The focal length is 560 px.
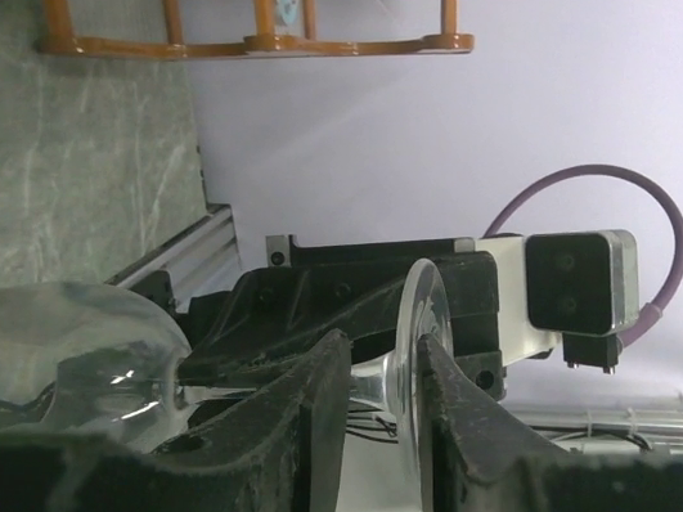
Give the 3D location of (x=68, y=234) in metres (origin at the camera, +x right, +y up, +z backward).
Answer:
(-0.208, 0.016, -0.451)

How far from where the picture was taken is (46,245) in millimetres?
426

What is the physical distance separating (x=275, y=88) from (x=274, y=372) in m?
0.57

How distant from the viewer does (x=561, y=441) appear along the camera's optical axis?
2.320 feet

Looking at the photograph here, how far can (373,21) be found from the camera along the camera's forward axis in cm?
62.8

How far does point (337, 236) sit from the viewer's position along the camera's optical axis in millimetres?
730

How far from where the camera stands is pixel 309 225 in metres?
0.73

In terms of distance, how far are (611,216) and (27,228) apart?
1.986 ft

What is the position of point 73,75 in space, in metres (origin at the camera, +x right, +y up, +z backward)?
(-0.205, 0.139, -0.456)

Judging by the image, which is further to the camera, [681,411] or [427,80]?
[681,411]

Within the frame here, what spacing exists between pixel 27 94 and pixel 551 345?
0.38 meters

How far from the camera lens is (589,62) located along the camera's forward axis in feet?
1.97

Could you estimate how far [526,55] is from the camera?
0.61 m

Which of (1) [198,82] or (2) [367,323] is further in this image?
(1) [198,82]

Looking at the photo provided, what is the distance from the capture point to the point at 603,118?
2.028 feet

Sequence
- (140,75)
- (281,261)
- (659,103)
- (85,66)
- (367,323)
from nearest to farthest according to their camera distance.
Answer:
(367,323)
(281,261)
(85,66)
(140,75)
(659,103)

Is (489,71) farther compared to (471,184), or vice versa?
(471,184)

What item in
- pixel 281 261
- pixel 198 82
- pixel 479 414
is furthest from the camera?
pixel 198 82

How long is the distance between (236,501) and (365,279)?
0.17m

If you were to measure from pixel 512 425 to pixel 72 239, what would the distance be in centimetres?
44.3

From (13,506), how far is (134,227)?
1.739 ft

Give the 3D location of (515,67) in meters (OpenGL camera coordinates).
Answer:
(0.197, 0.214, -0.617)

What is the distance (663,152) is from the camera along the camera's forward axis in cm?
61.9
